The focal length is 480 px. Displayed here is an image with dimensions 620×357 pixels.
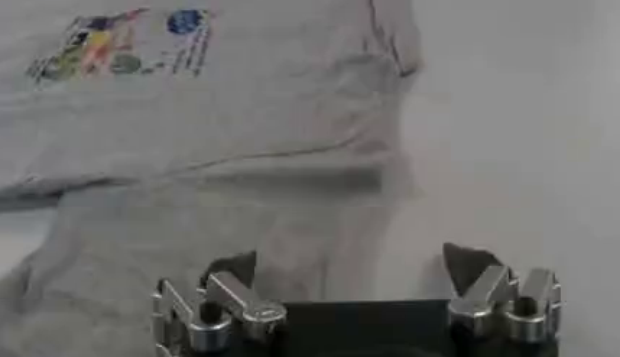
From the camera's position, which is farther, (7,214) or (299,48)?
(299,48)

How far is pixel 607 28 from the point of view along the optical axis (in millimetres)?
389

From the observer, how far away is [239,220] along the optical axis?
274 mm

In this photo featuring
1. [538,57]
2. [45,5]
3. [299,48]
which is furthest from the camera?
[45,5]

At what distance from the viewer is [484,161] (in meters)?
0.28

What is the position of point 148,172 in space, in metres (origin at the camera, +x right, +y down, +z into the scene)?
(-0.102, -0.004, 0.310)

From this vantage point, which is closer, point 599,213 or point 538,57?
point 599,213

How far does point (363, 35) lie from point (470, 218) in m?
0.22

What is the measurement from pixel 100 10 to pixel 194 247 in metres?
0.37

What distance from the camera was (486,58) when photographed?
1.213 ft

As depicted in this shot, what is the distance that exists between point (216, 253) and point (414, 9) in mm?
315

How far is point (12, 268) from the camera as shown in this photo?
0.27 m

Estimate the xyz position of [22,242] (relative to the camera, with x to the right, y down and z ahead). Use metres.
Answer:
(-0.164, 0.036, 0.284)

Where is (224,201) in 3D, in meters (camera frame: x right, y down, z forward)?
(-0.049, 0.013, 0.285)

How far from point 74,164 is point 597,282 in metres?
0.31

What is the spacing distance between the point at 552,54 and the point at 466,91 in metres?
0.09

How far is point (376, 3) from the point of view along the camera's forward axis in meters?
0.46

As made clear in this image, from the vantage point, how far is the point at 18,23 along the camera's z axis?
51.6 centimetres

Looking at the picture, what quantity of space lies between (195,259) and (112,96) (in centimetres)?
18.7

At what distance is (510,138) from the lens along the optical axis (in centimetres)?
29.7

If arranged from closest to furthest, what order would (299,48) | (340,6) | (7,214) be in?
1. (7,214)
2. (299,48)
3. (340,6)

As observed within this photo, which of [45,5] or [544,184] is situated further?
[45,5]

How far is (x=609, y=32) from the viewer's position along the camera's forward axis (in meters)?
0.38
